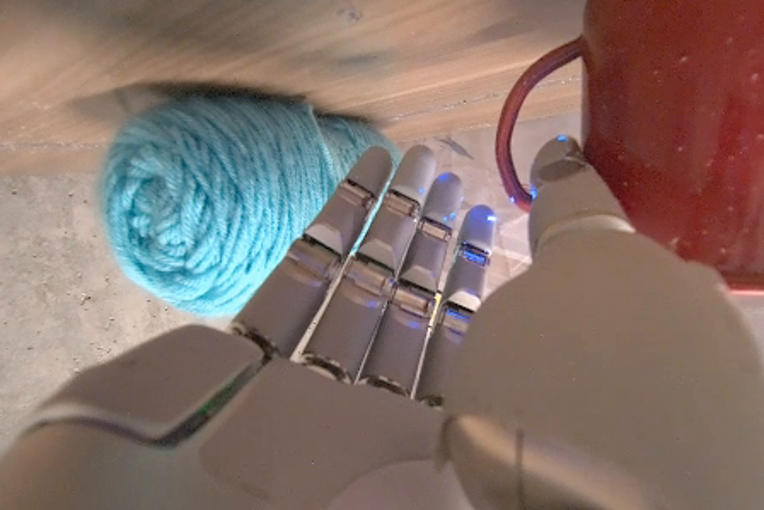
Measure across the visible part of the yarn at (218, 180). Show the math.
Real size: about 11.9 cm
Endpoints: (125, 271), (300, 101)
Size in pixels = sqrt((300 - 125)^2 + (271 - 101)^2) = 244 px
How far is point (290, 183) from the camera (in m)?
0.180
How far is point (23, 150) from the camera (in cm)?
25.5
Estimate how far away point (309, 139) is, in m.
0.201
